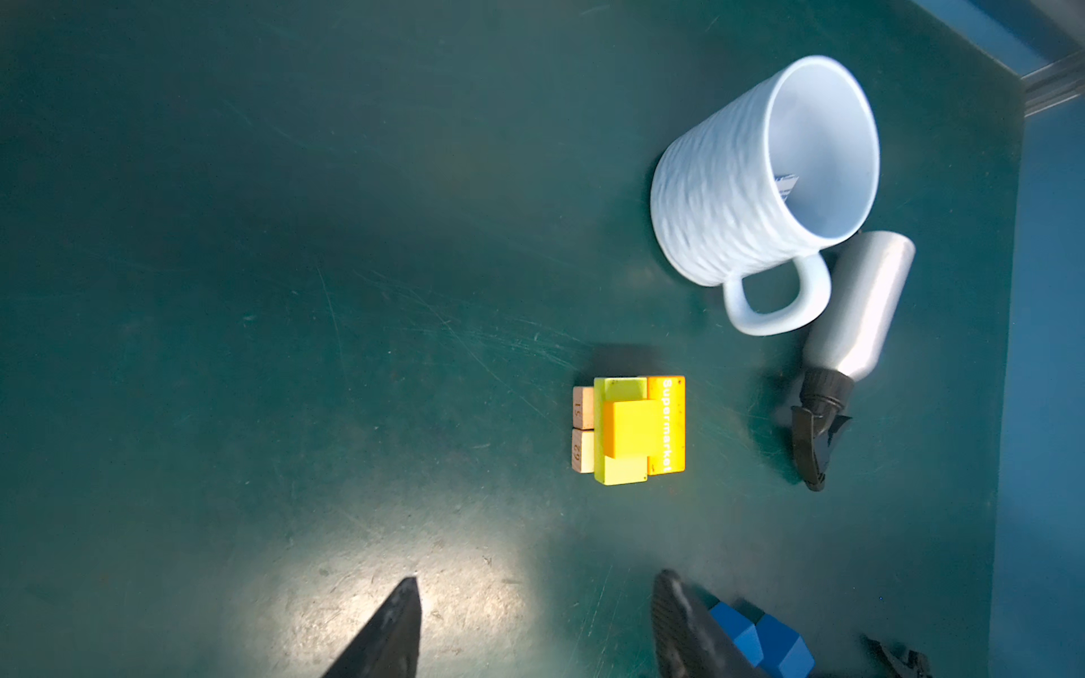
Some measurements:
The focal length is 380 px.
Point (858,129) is 8.4 cm above the table.
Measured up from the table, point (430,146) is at 0.0 cm.
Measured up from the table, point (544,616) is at 0.0 cm.
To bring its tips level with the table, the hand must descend 13.6 cm.
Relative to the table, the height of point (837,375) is 3.3 cm.
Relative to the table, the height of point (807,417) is 3.2 cm.
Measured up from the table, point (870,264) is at 3.6 cm.
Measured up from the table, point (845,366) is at 3.6 cm.
